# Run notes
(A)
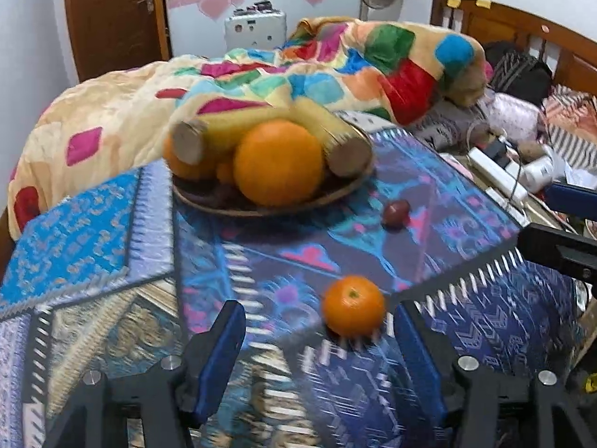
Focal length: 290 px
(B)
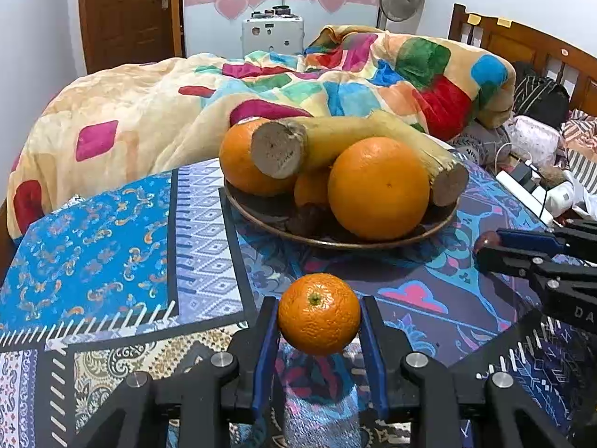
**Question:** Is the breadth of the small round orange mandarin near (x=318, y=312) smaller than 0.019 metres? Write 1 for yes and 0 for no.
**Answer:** 0

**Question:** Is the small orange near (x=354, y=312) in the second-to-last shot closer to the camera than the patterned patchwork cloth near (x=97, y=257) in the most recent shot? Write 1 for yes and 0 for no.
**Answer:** 1

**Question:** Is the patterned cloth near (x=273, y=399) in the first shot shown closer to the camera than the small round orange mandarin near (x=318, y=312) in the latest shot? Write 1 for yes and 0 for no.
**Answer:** 0

